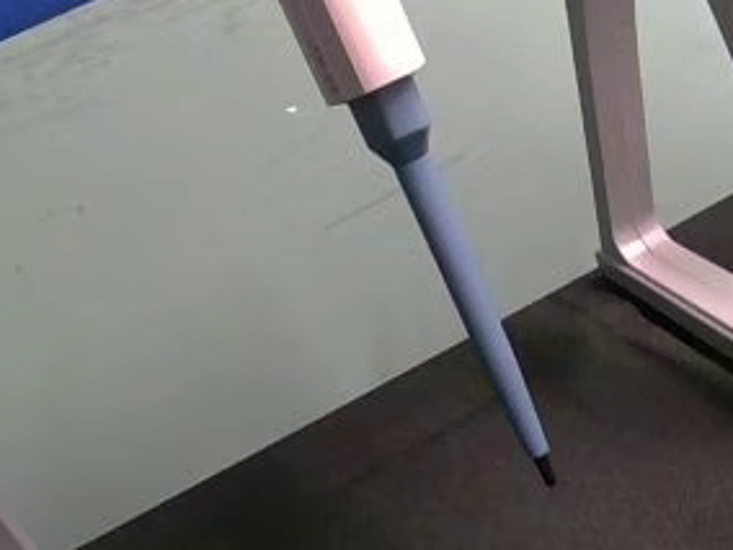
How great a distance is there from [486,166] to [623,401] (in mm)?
413

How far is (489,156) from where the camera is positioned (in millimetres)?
766

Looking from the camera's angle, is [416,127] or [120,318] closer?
[416,127]

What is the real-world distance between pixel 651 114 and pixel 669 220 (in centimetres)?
9.0

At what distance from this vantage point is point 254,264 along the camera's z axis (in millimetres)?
730

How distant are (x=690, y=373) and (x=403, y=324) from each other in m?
0.426

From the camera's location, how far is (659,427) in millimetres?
356

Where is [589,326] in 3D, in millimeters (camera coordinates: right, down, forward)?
(90, 21, 418)

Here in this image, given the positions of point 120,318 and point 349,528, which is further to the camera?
point 120,318

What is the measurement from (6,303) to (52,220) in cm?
6.4

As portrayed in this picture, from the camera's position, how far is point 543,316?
437 millimetres

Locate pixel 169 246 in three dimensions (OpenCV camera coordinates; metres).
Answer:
(-0.137, -0.020, 0.701)

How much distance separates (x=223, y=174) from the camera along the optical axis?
27.51 inches

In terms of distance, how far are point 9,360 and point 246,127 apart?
226 mm

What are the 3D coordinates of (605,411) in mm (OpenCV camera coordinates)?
(86, 49, 374)

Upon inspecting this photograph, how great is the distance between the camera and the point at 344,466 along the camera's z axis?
1.316 ft

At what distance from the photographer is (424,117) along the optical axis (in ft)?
0.799

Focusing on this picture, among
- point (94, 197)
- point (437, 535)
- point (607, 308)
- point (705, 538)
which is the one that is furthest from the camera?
point (94, 197)

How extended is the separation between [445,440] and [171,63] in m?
0.371

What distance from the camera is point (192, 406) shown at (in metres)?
0.747

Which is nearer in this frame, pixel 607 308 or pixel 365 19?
pixel 365 19

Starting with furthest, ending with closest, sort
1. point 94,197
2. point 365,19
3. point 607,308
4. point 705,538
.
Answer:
1. point 94,197
2. point 607,308
3. point 705,538
4. point 365,19

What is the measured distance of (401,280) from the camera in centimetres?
78.0
